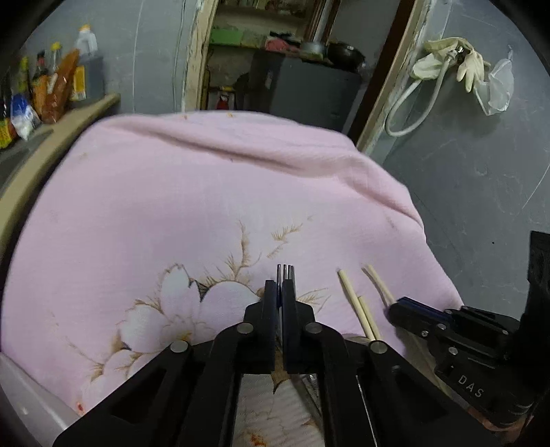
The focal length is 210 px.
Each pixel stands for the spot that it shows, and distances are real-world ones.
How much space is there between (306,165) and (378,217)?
0.103 metres

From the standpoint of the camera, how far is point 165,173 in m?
0.183

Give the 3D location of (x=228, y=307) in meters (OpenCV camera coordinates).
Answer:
(-0.031, 0.048, 0.126)

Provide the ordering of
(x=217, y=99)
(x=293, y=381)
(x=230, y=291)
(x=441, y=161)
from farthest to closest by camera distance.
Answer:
1. (x=217, y=99)
2. (x=441, y=161)
3. (x=230, y=291)
4. (x=293, y=381)

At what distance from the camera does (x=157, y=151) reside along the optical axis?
199mm

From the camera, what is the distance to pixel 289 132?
26.6 cm

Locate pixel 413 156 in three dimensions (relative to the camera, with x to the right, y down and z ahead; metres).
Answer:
(0.563, -0.309, 0.697)

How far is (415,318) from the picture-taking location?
12.2 centimetres

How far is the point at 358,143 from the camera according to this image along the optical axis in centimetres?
83.4

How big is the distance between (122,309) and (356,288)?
0.570 feet

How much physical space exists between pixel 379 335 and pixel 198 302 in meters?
0.133

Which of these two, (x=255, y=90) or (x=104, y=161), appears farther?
(x=255, y=90)

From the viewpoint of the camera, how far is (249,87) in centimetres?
114.5

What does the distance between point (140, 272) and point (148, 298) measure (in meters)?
0.021

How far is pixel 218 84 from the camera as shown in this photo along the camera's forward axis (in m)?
1.382

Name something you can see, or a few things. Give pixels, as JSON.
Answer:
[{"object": "steel fork", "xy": [285, 272]}]

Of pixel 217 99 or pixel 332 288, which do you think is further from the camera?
pixel 217 99

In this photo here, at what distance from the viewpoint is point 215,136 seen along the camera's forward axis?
0.706ft
